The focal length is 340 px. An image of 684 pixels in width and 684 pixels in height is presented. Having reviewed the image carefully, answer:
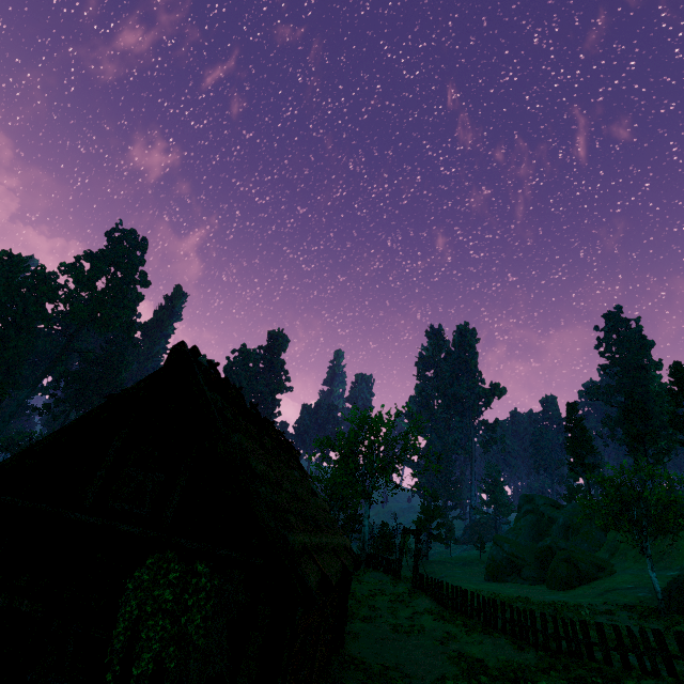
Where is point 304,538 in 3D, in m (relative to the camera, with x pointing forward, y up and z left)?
(8.13, -4.66, 0.90)

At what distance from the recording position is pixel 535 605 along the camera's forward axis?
24.4m

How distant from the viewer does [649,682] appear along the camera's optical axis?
33.6 ft

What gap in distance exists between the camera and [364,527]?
3409 cm

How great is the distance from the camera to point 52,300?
2584 inches

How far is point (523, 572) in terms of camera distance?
39.1 metres

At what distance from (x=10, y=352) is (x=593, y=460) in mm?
125418

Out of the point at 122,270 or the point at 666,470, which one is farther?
the point at 122,270

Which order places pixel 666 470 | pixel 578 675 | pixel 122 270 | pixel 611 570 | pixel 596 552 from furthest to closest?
pixel 122 270, pixel 596 552, pixel 611 570, pixel 666 470, pixel 578 675

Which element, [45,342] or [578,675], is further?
[45,342]

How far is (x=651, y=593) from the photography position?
27656 mm

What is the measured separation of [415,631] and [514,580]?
30.7 metres

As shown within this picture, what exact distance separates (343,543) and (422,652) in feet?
20.7

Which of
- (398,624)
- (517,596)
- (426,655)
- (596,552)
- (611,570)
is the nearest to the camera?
(426,655)

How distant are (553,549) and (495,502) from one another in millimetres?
36154

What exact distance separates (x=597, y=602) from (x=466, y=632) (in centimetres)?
2075

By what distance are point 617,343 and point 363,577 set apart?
7467cm

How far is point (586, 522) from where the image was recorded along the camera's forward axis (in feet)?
151

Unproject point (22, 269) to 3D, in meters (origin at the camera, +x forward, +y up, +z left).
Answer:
(67.94, 14.33, 63.37)

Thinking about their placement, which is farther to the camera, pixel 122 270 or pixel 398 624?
pixel 122 270

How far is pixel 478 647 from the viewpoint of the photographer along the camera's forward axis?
14812 millimetres

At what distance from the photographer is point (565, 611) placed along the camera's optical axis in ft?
78.0

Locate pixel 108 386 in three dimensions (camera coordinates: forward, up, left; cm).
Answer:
(7031, -912, 4801)
